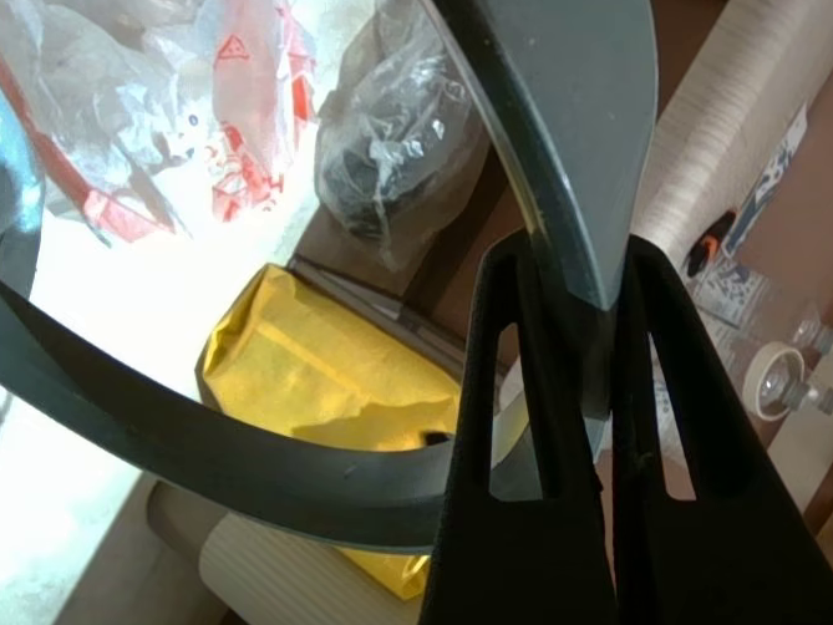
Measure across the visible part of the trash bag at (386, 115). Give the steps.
True size ≈ 21.0 cm
Edges: (341, 70), (468, 197)
Size in pixels = √((468 - 341)² + (197 - 70)²) = 180 px
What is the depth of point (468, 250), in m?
1.217
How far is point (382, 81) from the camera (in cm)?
82.6
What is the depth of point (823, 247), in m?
1.052
